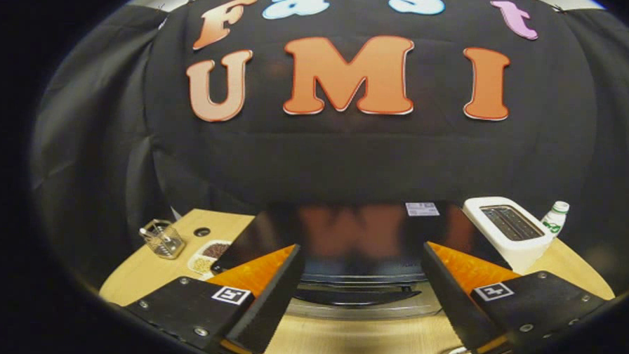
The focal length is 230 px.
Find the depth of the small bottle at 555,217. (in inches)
Roughly 10.1 inches.
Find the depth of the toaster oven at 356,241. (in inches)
Roughly 11.6 inches.
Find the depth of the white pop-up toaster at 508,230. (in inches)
Roughly 11.0 inches.
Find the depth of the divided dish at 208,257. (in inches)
Roughly 21.7 inches.
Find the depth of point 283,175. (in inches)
Roughly 29.8 inches.
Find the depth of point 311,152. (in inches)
Roughly 27.7 inches.
